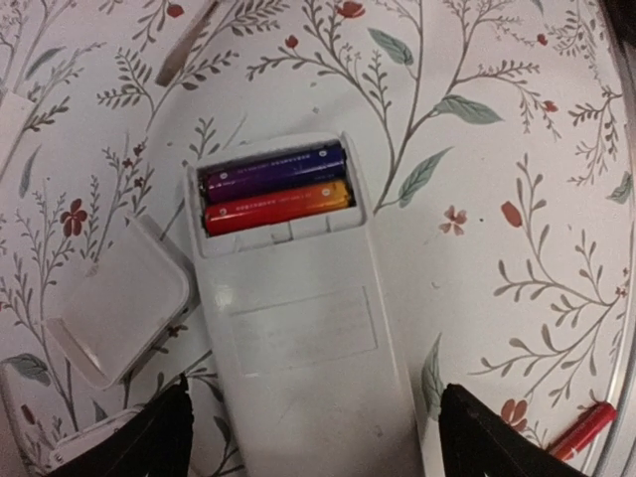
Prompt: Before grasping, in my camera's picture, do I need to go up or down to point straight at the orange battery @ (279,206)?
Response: Up

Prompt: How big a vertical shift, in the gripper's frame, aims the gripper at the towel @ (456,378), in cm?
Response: I can't see the towel here.

